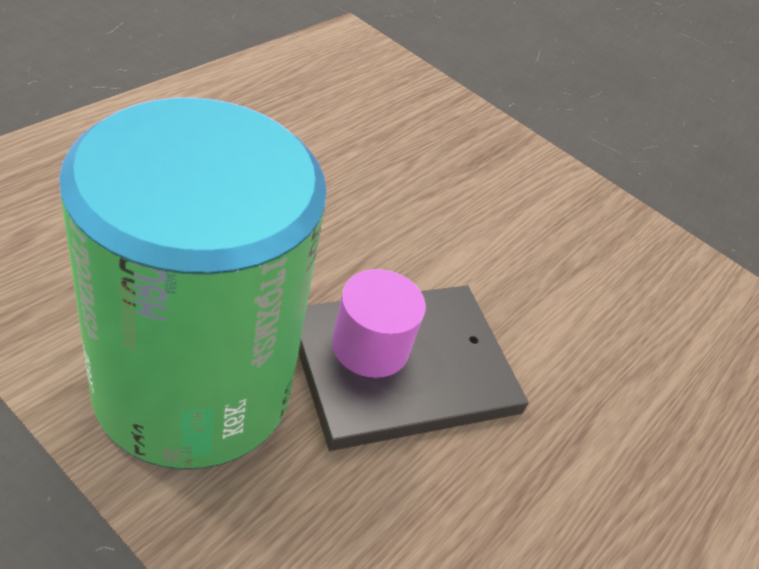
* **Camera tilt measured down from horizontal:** 46 degrees
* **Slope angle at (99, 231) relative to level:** 45 degrees
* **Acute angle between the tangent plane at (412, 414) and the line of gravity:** 90 degrees
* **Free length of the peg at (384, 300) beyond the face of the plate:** 28 mm
